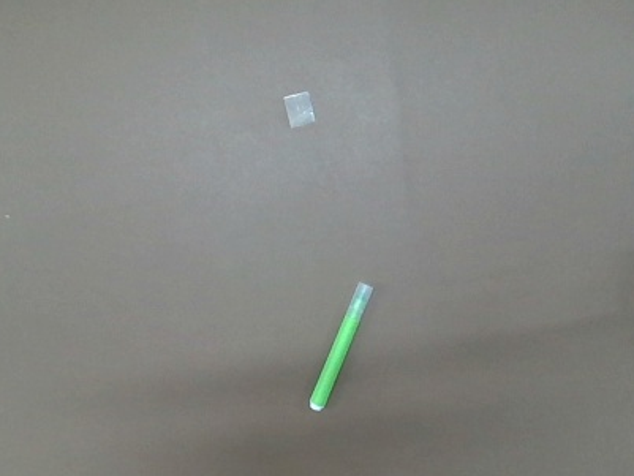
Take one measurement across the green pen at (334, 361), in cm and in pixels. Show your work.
True size ≈ 13.2 cm
Edge pixels: (314, 410), (366, 284)
Size in the image = √((366 − 314)² + (410 − 284)²) = 136 px
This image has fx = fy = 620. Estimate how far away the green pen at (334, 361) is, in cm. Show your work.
Depth = focal length × true size / size in the image = 620 × 13.2 / 136 = 60.2 cm
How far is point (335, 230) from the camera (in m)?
0.587
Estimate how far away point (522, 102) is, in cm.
56.8
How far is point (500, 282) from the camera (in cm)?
58.5
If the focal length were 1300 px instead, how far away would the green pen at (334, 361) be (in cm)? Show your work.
Depth = focal length × true size / size in the image = 1300 × 13.2 / 136 = 126.2 cm
